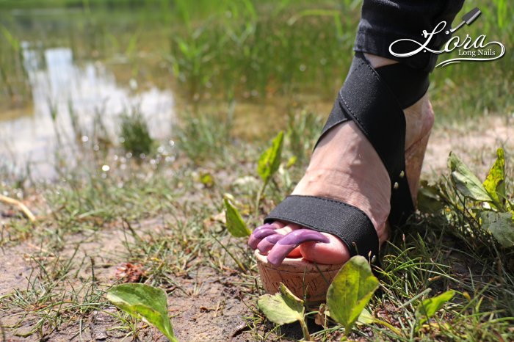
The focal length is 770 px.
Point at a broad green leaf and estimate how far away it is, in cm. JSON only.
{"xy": [351, 291], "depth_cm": 67.7}
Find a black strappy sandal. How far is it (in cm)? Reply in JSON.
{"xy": [385, 142], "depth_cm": 81.8}
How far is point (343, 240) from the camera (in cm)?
75.9
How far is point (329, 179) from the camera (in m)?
0.820
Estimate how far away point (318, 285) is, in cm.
75.0
